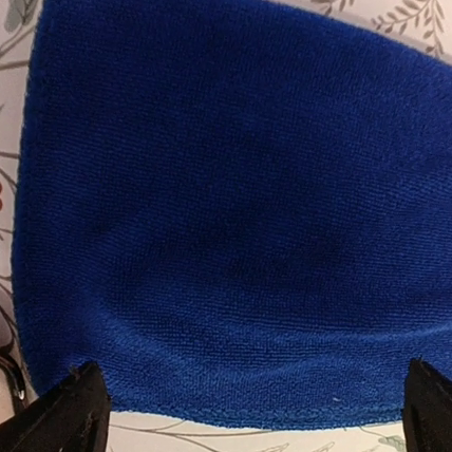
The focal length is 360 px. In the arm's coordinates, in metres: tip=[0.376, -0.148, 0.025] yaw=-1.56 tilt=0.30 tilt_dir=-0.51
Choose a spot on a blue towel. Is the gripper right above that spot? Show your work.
Blue towel: at (275, 206)
Where the gripper would land: (248, 358)
Gap right in the picture ≈ 0.009 m
Gap up in the picture ≈ 0.048 m
Picture right, in the arm's axes = (cos(yaw), sin(yaw)) = (cos(-1.56), sin(-1.56)) = (0.011, -1.000)
Picture up, in the arm's axes = (-sin(yaw), cos(yaw)) = (1.000, 0.011)
Move = gap right × picture right + gap up × picture up = 0.009 × (0.011, -1.000) + 0.048 × (1.000, 0.011) = (0.048, -0.008) m
Target = tip + move = (0.376, -0.148) + (0.048, -0.008) = (0.424, -0.156) m
Distance to move = √(0.048² + (-0.008)²) = 0.049 m
Lined up (within 0.02 m)? 0.049 ≥ 0.02, so no
